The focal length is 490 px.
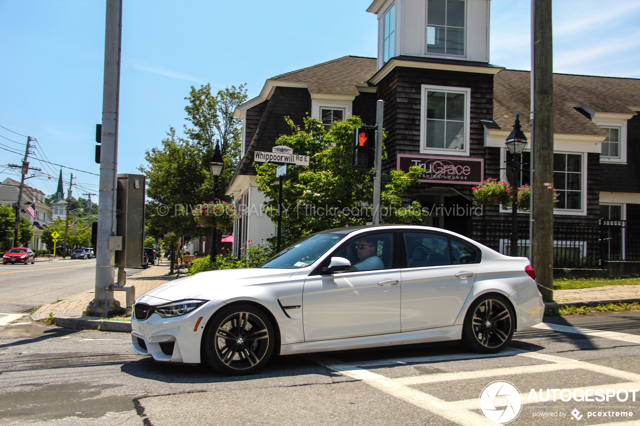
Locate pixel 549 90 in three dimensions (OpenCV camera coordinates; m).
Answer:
(4.70, -2.52, 9.94)

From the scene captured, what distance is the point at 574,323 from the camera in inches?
320

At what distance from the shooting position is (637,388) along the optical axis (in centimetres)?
429

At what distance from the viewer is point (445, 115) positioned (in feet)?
51.9

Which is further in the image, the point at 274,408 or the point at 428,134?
the point at 428,134

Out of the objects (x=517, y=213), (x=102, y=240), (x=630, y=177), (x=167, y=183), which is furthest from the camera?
(x=167, y=183)

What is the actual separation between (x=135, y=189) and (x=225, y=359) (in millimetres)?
5522

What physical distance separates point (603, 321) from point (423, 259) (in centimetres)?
462

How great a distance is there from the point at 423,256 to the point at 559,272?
1095 centimetres

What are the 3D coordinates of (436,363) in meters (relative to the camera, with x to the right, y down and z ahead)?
(1.26, 1.63, 5.24)

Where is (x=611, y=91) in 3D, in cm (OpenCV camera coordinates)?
(1307, -543, 2175)

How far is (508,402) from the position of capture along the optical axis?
3.96m

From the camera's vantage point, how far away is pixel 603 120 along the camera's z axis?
65.0 feet

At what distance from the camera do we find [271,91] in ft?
59.1

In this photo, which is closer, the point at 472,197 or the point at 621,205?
the point at 472,197

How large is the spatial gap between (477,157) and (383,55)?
505 centimetres

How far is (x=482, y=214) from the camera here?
16094 millimetres

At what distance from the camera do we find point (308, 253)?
556 centimetres

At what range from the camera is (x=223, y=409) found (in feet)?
12.2

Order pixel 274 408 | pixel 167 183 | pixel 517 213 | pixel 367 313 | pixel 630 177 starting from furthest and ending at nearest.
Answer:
pixel 167 183, pixel 630 177, pixel 517 213, pixel 367 313, pixel 274 408

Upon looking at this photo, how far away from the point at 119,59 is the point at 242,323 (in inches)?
259

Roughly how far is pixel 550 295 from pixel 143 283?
14.7 meters

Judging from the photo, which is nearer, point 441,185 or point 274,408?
point 274,408
